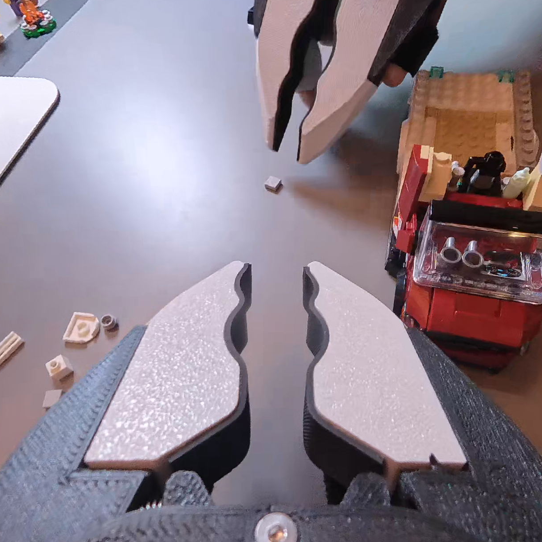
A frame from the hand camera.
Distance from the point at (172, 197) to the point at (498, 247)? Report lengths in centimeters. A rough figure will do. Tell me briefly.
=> approx 18 cm
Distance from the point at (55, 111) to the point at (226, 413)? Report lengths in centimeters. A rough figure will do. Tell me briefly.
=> approx 31 cm
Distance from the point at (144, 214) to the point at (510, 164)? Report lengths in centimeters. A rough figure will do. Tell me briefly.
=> approx 21 cm
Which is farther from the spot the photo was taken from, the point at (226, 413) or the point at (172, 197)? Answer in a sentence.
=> My answer is the point at (172, 197).
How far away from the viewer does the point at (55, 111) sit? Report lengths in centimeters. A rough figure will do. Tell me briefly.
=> About 29 cm from the camera.
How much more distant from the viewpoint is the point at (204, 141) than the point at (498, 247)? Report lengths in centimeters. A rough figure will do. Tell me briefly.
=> By about 12 cm.
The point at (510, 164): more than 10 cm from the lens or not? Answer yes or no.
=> yes
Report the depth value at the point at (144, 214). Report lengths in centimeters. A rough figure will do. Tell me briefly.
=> Approximately 23 cm.
